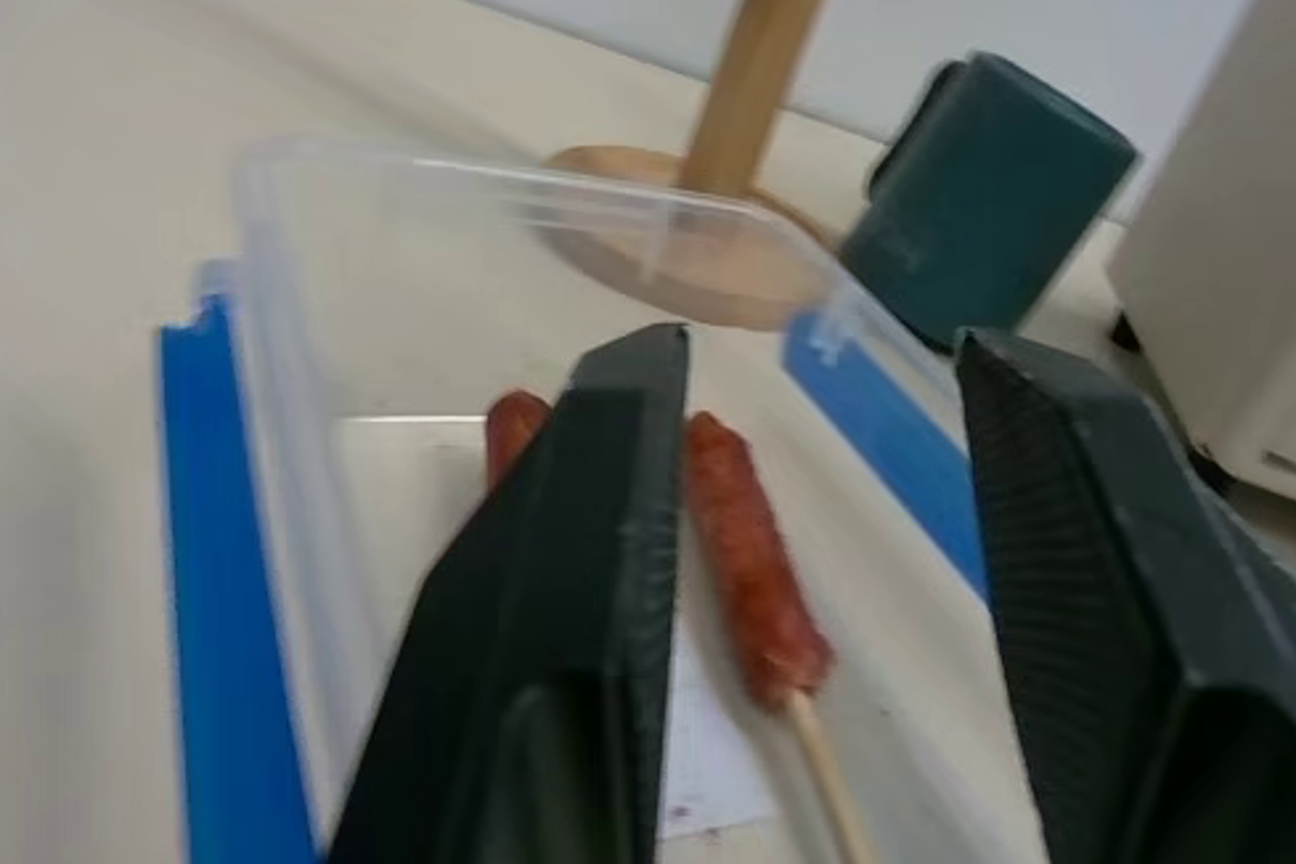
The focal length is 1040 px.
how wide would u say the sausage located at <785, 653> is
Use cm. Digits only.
1.7
